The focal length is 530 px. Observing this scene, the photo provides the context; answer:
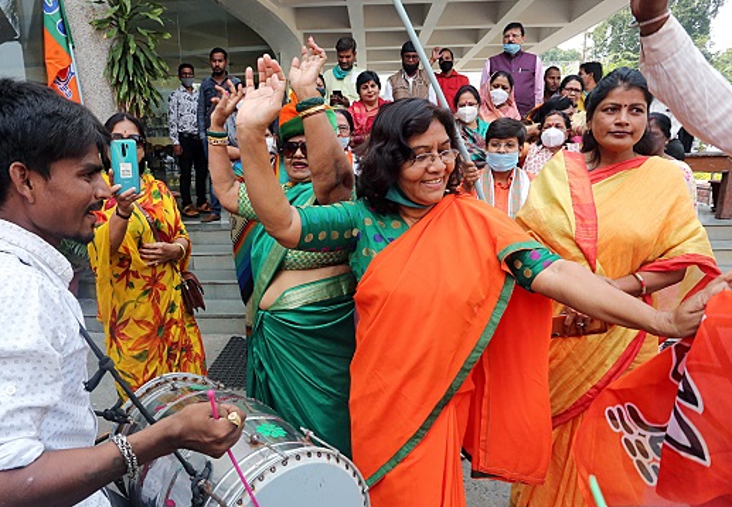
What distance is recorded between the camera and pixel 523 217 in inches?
86.4

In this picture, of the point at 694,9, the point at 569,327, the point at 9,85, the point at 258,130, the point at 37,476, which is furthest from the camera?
the point at 694,9

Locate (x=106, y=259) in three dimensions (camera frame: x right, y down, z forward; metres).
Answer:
(-1.29, 0.03, 2.65)

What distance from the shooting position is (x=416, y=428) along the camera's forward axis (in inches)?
63.6

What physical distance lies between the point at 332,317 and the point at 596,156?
1306 mm

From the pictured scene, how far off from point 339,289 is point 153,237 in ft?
4.29

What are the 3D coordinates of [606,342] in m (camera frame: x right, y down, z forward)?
(0.90, 0.33, 2.01)

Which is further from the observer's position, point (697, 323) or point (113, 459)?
point (697, 323)

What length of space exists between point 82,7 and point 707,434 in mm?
6032

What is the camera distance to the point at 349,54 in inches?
239

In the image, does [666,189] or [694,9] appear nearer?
[666,189]

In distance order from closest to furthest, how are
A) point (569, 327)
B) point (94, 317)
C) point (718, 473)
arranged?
point (718, 473) → point (569, 327) → point (94, 317)

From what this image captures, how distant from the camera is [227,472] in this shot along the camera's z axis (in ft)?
4.07

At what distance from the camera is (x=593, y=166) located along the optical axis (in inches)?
88.5

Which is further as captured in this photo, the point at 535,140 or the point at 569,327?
the point at 535,140

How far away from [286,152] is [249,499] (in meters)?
1.43

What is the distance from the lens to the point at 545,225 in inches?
81.6

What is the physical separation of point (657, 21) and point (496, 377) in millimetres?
1118

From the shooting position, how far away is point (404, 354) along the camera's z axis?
163cm

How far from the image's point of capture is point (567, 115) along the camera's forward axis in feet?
16.2

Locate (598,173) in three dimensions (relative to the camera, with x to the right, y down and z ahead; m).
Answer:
(0.93, -0.32, 2.15)

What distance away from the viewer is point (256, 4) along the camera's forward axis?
10.5m

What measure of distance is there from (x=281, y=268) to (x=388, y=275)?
1.66 feet
